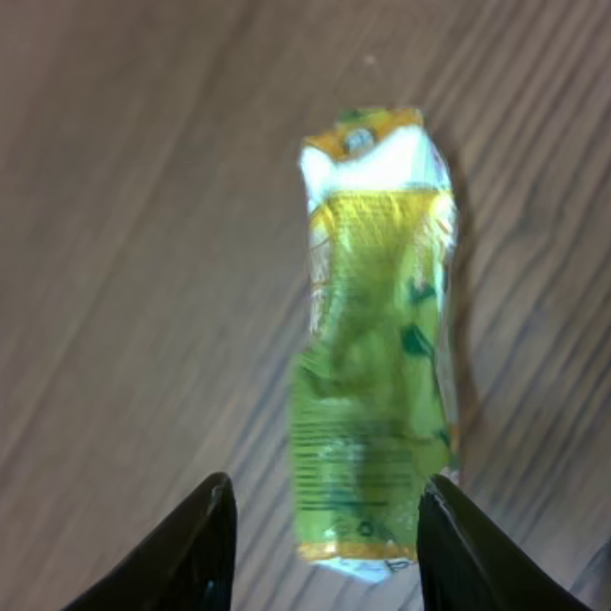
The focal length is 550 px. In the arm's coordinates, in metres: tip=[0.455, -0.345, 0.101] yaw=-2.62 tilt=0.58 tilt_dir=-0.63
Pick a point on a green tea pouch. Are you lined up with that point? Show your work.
Green tea pouch: pixel (372, 375)
Where the gripper would land: (379, 449)
Error right in the picture ≈ -0.004 m
Error up in the picture ≈ 0.019 m
Picture right, in the arm's axes = (cos(yaw), sin(yaw)) = (cos(-2.62), sin(-2.62)) = (-0.867, -0.498)
Picture up, in the arm's axes = (-sin(yaw), cos(yaw)) = (0.498, -0.867)
Move = error right * picture right + error up * picture up = -0.004 * (-0.867, -0.498) + 0.019 * (0.498, -0.867) = (0.013, -0.014) m
New position = tip + move = (0.455, -0.345) + (0.013, -0.014) = (0.468, -0.359) m
Length of the move = sqrt(0.013^2 + (-0.014)^2) = 0.019 m
Lined up (within 0.02 m)? 0.019 < 0.02, so yes
